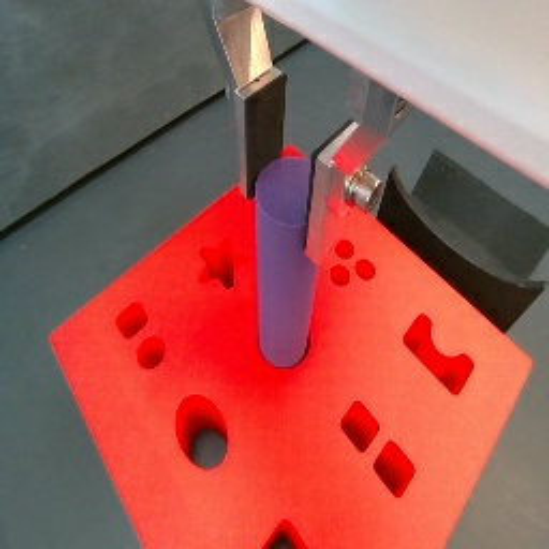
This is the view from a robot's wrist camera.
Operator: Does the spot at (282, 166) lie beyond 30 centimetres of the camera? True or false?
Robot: false
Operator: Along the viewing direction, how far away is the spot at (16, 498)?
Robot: 22.5 centimetres
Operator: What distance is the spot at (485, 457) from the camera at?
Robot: 19.2 centimetres
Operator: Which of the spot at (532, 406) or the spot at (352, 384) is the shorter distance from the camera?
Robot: the spot at (352, 384)
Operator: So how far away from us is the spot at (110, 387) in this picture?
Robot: 20.8 centimetres
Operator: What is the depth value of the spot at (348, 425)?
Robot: 22.8 centimetres
